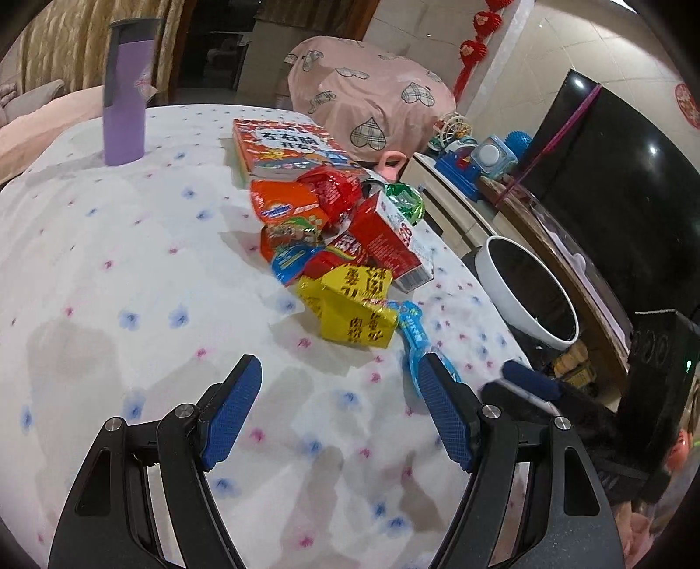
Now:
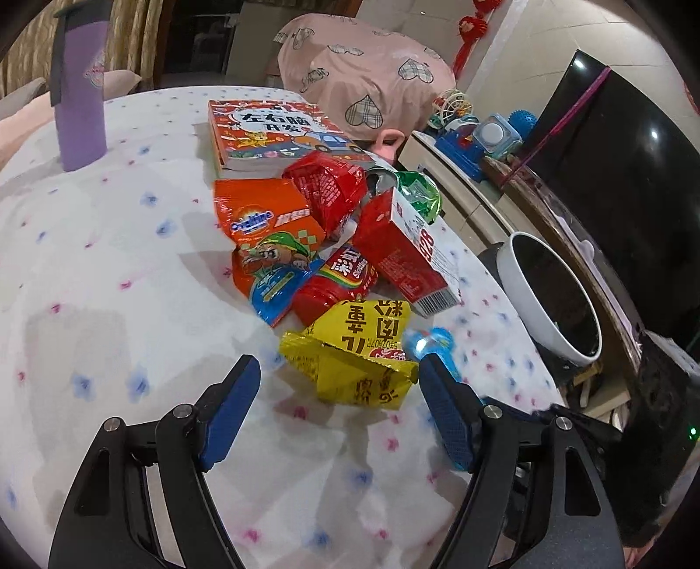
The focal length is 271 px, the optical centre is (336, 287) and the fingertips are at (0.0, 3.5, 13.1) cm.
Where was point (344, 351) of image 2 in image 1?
[342, 296]
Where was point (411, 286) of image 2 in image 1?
[393, 265]
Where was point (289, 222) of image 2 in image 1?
[303, 211]
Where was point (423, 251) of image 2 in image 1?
[402, 238]
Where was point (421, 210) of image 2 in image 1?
[405, 213]
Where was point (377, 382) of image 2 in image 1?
[367, 323]
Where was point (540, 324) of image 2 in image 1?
[514, 312]
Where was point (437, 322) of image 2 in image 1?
[415, 297]
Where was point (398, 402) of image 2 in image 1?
[383, 343]
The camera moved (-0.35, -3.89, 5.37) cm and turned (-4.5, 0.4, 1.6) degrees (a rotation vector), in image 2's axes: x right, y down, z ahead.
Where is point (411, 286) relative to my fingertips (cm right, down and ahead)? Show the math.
In image 1: (393, 265)
Lens distortion: small
With the camera's turn undone = (393, 265) rotated by (4.5, -0.4, -1.6) degrees = (391, 242)
Shift in y = 242 - 286 = -44 px
Pixels from centre = 242 - 287 = -45 px
Depth = (focal length * move down - pixels from centre * move ahead) / shift = (271 * (-3.89) - (-45) * 5.37) / (-44) = (-1054.19 - (-241.65)) / (-44) = -812.54 / (-44) = 18.5 cm
Right of the camera = (x - centre x) * depth / focal length = (411 - 336) * 18.5 / 271 = 5.1 cm
Down from the camera = (y - centre y) * depth / focal length = (286 - 287) * 18.5 / 271 = -0.1 cm
From the fingertips = (right, down, depth) - fingertips = (5.1, -0.1, 18.5) - (0.0, 3.5, 13.1) = (5.1, -3.6, 5.4) cm
Between the fingers? no
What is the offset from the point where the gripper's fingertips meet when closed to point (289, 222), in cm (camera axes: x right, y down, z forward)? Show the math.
In image 1: (303, 211)
Lens distortion: small
With the camera's turn undone = (303, 211) rotated by (4.5, -0.4, -1.6) degrees = (298, 188)
Shift in y = 188 - 222 = -34 px
Pixels from centre = 188 - 287 = -99 px
Depth = (focal length * move down - pixels from centre * move ahead) / shift = (271 * (-3.89) - (-99) * 5.37) / (-34) = (-1054.19 - (-531.63)) / (-34) = -522.56 / (-34) = 15.4 cm
Right of the camera: about -2.7 cm
Down from the camera: about -3.9 cm
From the fingertips = (right, down, depth) - fingertips = (-2.7, -3.9, 15.4) - (0.0, 3.5, 13.1) = (-2.7, -7.4, 2.3) cm
Between the fingers? no
